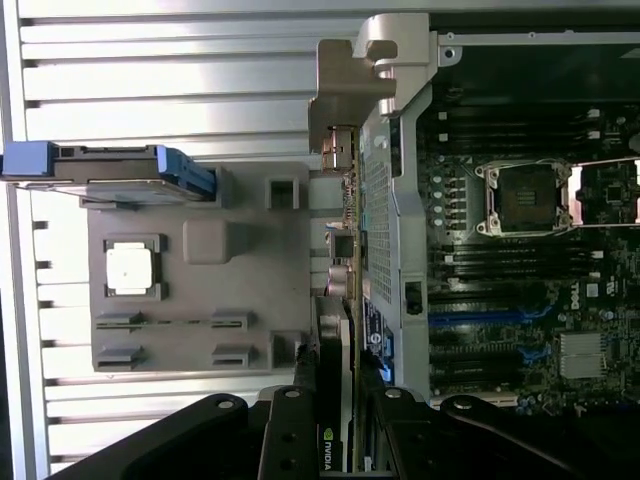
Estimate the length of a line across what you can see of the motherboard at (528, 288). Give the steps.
True span ≈ 30.6 cm
Opposite edges: (528, 105), (528, 414)
Apparent span = 414 - 105 = 309 px
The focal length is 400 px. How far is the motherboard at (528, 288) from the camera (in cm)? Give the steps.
Depth = focal length × true span / apparent span = 400 × 30.6 / 309 = 39.6 cm
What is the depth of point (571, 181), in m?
0.379
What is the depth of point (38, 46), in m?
0.389
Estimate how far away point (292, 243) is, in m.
0.395
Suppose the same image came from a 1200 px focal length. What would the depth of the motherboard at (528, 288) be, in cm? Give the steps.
Depth = focal length × true span / apparent span = 1200 × 30.6 / 309 = 118.8 cm
